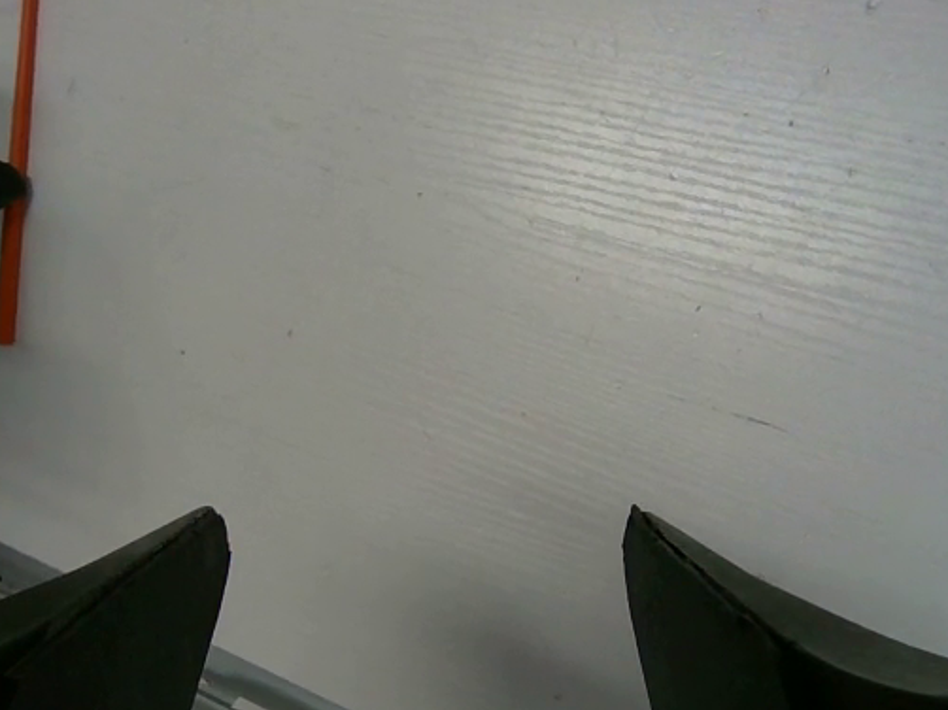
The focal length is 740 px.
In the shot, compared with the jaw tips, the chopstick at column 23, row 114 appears higher.
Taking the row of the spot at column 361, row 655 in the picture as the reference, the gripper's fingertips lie above it.
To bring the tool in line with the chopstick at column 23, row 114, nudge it left.
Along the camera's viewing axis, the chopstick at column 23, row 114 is 0.313 metres out.
